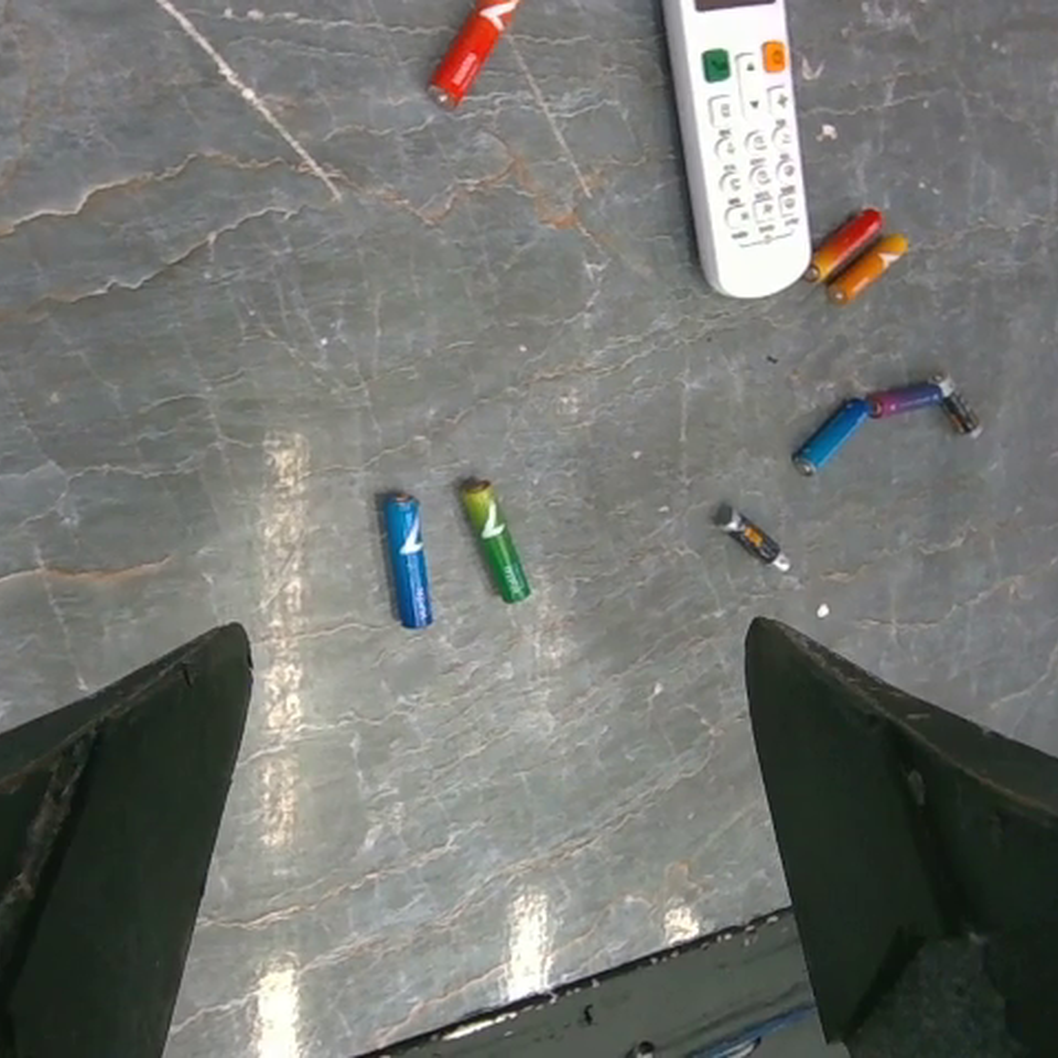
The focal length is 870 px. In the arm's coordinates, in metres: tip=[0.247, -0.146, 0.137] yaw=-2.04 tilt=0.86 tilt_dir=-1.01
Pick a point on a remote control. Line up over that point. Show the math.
Remote control: at (730, 65)
Spot straight below the gripper: (278, 537)
Error right in the image ≈ 0.149 m
Error up in the image ≈ 0.149 m
Image right, in the arm's axes = (cos(yaw), sin(yaw)) = (cos(-2.04), sin(-2.04)) = (-0.452, -0.892)
Image up, in the arm's axes = (-sin(yaw), cos(yaw)) = (0.892, -0.452)
Move = error right × image right + error up × image up = 0.149 × (-0.452, -0.892) + 0.149 × (0.892, -0.452) = (0.066, -0.200) m
New position = tip + move = (0.247, -0.146) + (0.066, -0.200) = (0.313, -0.346) m
Distance to move = √(0.066² + (-0.200)²) = 0.211 m
Lined up before moving (within 0.02 m)? 0.211 ≥ 0.02, so no
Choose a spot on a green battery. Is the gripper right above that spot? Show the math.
Green battery: at (481, 505)
Spot straight below the gripper: (278, 537)
Error right in the image ≈ 0.064 m
Error up in the image ≈ 0.006 m
Image right, in the arm's axes = (cos(yaw), sin(yaw)) = (cos(-2.04), sin(-2.04)) = (-0.452, -0.892)
Image up, in the arm's axes = (-sin(yaw), cos(yaw)) = (0.892, -0.452)
Move = error right × image right + error up × image up = 0.064 × (-0.452, -0.892) + 0.006 × (0.892, -0.452) = (-0.024, -0.060) m
New position = tip + move = (0.247, -0.146) + (-0.024, -0.060) = (0.223, -0.206) m
Distance to move = √((-0.024)² + (-0.060)²) = 0.065 m
Lined up (within 0.02 m)? 0.065 ≥ 0.02, so no
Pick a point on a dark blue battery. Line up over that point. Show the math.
Dark blue battery: at (402, 508)
Spot straight below the gripper: (278, 537)
Error right in the image ≈ 0.037 m
Error up in the image ≈ 0.007 m
Image right, in the arm's axes = (cos(yaw), sin(yaw)) = (cos(-2.04), sin(-2.04)) = (-0.452, -0.892)
Image up, in the arm's axes = (-sin(yaw), cos(yaw)) = (0.892, -0.452)
Move = error right × image right + error up × image up = 0.037 × (-0.452, -0.892) + 0.007 × (0.892, -0.452) = (-0.010, -0.036) m
New position = tip + move = (0.247, -0.146) + (-0.010, -0.036) = (0.237, -0.182) m
Distance to move = √((-0.010)² + (-0.036)²) = 0.037 m
Lined up before moving (within 0.02 m)? 0.037 ≥ 0.02, so no
